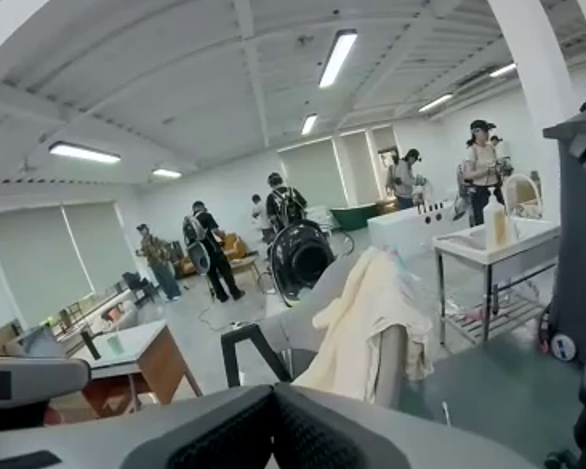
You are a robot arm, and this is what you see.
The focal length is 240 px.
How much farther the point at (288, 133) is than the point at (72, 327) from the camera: 239 cm.
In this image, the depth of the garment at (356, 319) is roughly 41 cm.
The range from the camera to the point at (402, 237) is 331 cm.
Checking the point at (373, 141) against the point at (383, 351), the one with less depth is the point at (383, 351).
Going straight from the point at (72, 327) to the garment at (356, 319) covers 447 cm.
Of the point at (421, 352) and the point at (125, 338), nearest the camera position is the point at (421, 352).
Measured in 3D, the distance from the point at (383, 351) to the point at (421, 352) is 6 cm.
